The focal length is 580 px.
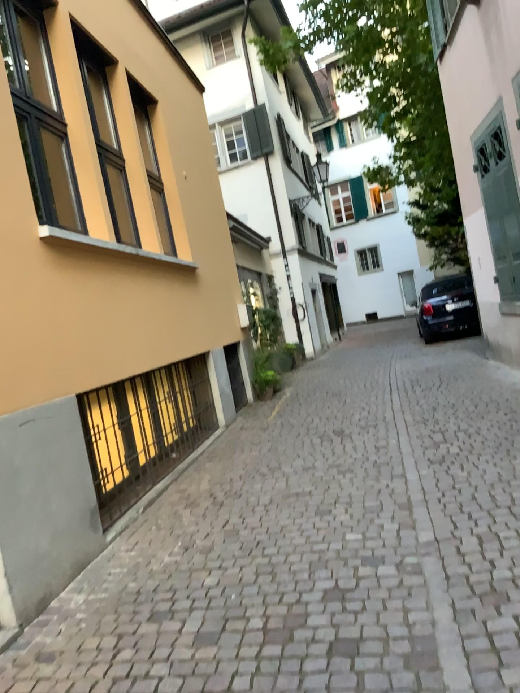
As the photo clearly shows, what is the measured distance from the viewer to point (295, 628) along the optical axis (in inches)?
93.6

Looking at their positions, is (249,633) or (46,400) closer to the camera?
(249,633)

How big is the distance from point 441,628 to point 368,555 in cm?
71

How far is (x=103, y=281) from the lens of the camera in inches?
175

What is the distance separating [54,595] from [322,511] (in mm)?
1590

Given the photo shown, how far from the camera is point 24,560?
291cm

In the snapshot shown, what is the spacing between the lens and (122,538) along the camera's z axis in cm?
370

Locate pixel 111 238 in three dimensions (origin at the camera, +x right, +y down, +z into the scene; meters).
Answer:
(-1.20, -0.82, 4.72)

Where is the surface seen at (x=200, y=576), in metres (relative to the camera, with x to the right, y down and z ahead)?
(-0.30, 1.22, 2.98)

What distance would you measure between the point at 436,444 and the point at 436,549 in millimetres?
1818

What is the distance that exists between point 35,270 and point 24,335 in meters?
0.46

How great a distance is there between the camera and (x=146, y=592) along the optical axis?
2914mm

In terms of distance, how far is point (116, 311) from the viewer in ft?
14.9

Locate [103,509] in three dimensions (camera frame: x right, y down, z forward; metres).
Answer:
(-1.03, 1.13, 3.85)

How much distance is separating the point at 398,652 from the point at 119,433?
9.49ft

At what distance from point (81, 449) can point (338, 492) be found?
170cm

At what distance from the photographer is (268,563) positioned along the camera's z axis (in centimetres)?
300

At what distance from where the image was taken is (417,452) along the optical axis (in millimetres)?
4461

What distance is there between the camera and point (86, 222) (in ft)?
14.7
